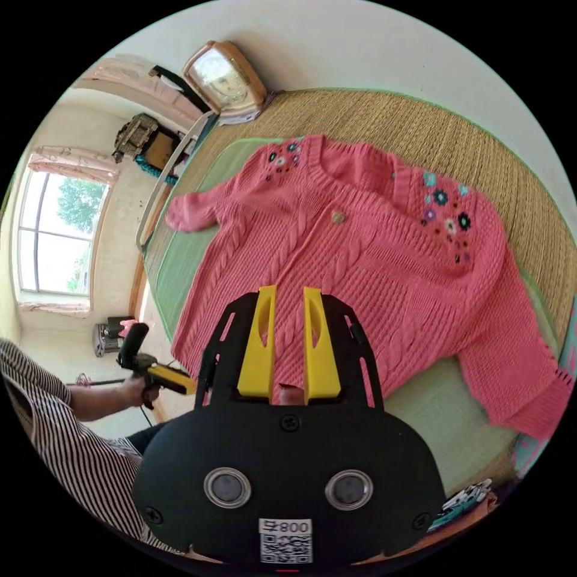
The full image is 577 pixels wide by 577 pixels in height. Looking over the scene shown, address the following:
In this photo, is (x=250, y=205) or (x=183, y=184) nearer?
(x=250, y=205)

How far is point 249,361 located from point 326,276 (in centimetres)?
20.5

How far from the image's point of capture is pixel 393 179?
202mm

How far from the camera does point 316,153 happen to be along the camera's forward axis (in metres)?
0.261

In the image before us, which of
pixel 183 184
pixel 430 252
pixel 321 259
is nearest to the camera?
pixel 430 252

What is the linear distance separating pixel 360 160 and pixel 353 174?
2.8 cm

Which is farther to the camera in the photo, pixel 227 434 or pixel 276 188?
pixel 276 188

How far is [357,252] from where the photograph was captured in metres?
0.234

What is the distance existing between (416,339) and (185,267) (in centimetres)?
61.2

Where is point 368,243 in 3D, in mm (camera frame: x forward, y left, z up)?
(226, -115, 74)

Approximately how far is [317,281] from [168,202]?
870mm

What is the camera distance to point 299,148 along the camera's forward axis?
275mm

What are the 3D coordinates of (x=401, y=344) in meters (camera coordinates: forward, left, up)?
(0.191, -0.148, -0.066)

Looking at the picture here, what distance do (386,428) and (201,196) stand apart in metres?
0.644

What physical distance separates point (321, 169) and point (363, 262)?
0.189 m

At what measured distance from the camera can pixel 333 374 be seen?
0.216 ft

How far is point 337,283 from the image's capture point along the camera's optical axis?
0.246 metres

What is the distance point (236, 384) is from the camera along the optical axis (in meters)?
0.061

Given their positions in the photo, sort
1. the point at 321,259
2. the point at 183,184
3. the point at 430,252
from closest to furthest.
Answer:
the point at 430,252
the point at 321,259
the point at 183,184

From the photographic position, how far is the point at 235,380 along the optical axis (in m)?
0.062

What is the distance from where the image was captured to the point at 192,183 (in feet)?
1.755

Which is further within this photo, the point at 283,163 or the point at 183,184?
the point at 183,184

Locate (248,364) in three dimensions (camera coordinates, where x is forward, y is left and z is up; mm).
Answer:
(68, 18, -30)
